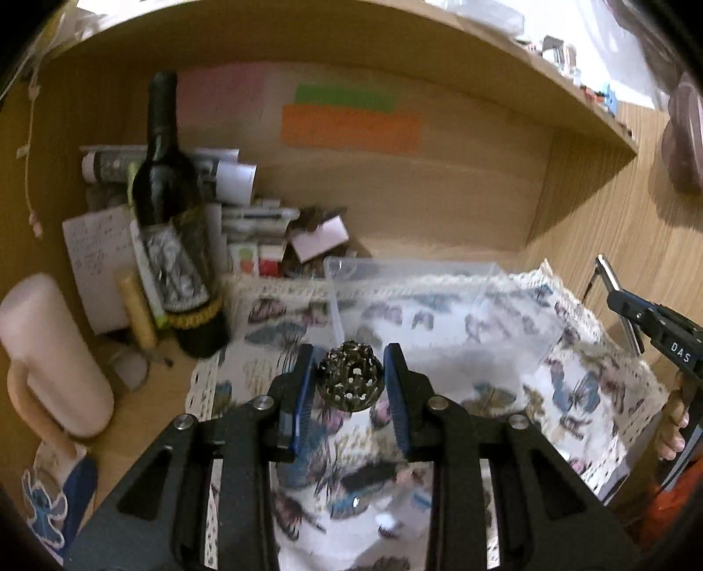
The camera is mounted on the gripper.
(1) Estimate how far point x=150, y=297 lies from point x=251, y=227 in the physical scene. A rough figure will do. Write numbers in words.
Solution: Fifteen centimetres
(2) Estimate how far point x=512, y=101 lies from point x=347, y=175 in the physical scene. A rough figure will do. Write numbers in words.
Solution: Thirty centimetres
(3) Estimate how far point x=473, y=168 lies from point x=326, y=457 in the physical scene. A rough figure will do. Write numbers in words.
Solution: Forty-eight centimetres
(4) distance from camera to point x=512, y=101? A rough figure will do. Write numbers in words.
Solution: Twenty-nine centimetres
